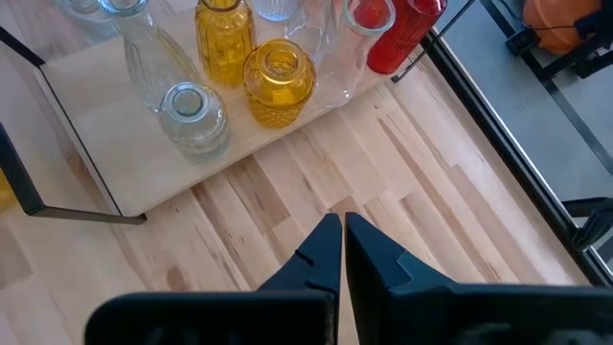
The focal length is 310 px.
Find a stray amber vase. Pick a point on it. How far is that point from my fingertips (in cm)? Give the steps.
Where the fingertips would meet: at (342, 225), depth ~ 10.9 cm
Stray amber vase: at (280, 68), depth ~ 28.6 cm
Forward = object depth - fingertip depth = 28.6 - 10.9 = 17.7 cm
Right of the fingertips ~ -4.0 cm
Down from the fingertips ~ -11.4 cm
Total distance = sqrt(forward**2 + right**2 + down**2) = sqrt(17.7**2 + (-4.0)**2 + (-11.4)**2) = 21.4 cm
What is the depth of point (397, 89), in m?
0.471
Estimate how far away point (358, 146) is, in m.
0.438
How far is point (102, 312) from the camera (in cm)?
3.5
